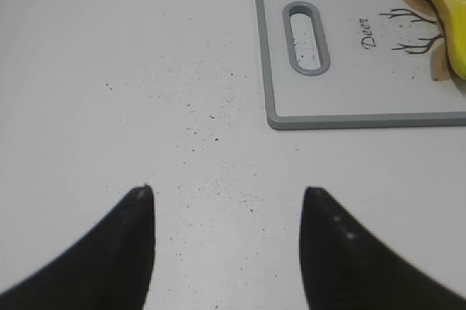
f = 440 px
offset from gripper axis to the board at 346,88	right by 11.8 cm, then down by 6.2 cm
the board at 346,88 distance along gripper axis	29.8 cm
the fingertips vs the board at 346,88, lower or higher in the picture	lower
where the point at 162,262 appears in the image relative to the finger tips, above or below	below
